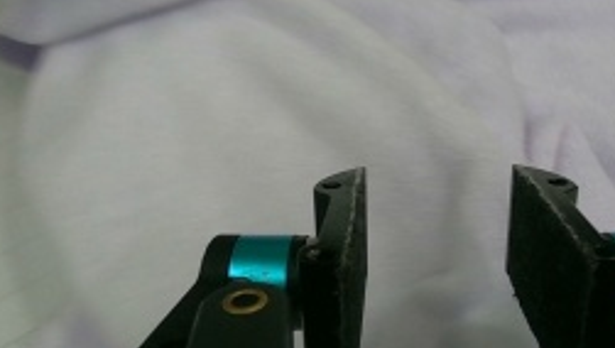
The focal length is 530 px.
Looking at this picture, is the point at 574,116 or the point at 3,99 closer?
the point at 574,116

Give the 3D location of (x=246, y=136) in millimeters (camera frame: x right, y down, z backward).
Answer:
(-25, -16, -231)

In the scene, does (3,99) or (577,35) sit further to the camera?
(3,99)

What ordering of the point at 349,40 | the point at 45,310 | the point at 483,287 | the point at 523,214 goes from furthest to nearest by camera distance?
1. the point at 349,40
2. the point at 45,310
3. the point at 483,287
4. the point at 523,214

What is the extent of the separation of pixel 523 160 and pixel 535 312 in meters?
0.12

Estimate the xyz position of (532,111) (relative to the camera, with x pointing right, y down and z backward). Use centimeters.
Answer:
(9.3, -2.6, -21.0)

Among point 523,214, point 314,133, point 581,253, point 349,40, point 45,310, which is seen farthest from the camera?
point 349,40

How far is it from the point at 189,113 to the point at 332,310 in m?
0.18

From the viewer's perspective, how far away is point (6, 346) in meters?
0.19

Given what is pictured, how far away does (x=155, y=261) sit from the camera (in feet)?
0.66

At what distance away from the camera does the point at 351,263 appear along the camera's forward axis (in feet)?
0.27

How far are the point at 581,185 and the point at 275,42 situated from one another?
152 mm

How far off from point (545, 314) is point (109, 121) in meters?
0.21

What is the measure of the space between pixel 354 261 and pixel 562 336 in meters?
0.04

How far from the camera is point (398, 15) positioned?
25.9 cm

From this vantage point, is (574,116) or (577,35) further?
(577,35)

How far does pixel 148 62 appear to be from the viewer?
0.27m

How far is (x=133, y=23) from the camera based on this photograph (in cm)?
28.9

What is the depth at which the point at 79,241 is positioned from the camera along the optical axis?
0.21m

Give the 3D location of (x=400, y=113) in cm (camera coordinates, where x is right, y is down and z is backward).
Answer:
(4.0, -2.5, -22.1)

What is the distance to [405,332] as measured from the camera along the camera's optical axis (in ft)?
0.55

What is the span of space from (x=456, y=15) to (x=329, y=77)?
0.07 metres

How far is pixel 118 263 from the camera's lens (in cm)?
20.5
